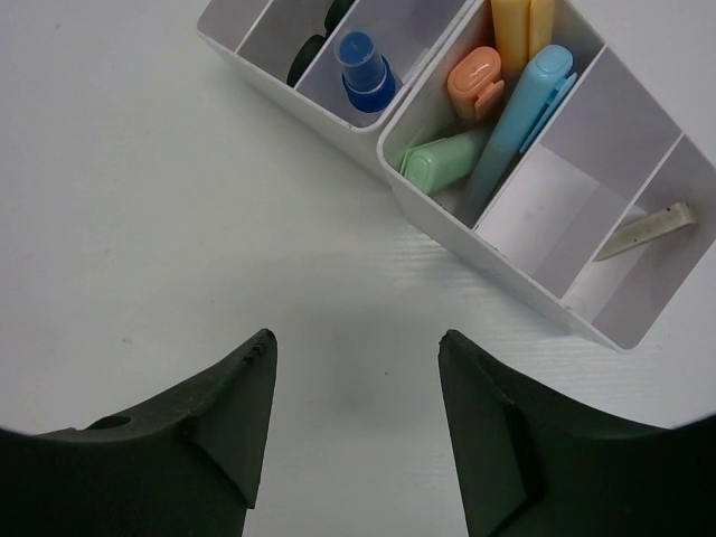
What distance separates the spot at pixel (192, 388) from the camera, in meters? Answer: The depth is 0.094 meters.
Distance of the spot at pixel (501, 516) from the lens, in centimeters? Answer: Approximately 8.4 centimeters.
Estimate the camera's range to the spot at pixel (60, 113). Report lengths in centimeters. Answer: 33.9 centimeters from the camera.
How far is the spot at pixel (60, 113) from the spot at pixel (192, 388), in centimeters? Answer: Around 35.0 centimeters, point to point.
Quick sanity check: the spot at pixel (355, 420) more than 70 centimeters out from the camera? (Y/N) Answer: N
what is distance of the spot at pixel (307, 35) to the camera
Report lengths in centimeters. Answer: The spot at pixel (307, 35) sits about 24.8 centimeters away.
